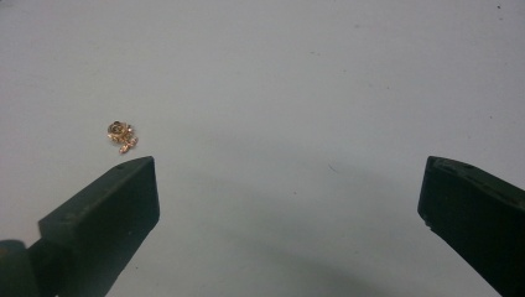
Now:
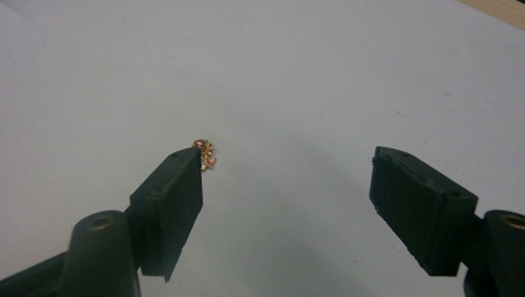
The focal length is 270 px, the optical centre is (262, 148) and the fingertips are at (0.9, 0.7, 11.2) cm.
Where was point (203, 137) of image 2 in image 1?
[121, 120]
